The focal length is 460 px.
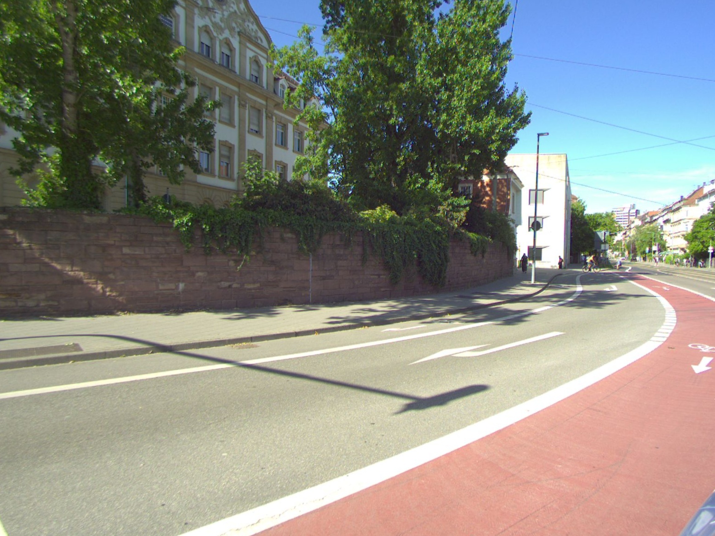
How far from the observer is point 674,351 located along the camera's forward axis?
754cm

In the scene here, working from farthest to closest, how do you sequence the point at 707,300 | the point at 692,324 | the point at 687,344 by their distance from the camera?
the point at 707,300
the point at 692,324
the point at 687,344

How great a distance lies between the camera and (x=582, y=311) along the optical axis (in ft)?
44.1

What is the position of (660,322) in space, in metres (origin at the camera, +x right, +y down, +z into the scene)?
(7.94, 1.30, 11.01)

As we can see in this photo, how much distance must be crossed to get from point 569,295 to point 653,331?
997 centimetres

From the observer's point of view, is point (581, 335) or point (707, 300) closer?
point (581, 335)

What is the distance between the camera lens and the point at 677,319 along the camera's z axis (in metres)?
11.5

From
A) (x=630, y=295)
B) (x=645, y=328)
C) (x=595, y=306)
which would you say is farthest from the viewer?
(x=630, y=295)

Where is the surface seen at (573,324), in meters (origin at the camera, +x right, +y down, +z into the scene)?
(5.63, 1.31, 10.84)

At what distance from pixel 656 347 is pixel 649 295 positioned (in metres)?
12.8

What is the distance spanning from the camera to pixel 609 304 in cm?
1544

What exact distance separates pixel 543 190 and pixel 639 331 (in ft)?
169

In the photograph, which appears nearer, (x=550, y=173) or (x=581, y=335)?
(x=581, y=335)

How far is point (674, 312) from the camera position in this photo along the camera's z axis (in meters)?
12.9

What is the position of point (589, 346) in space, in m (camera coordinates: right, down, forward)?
(4.44, 1.35, 7.99)

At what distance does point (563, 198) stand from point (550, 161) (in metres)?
4.67

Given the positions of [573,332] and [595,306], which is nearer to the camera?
[573,332]

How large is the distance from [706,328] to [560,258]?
48.7 meters

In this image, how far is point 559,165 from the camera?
54.6 m

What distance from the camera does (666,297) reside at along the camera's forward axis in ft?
58.0

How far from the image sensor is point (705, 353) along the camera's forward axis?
24.1 feet

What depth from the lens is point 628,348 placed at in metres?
7.78

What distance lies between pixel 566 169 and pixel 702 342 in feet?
171
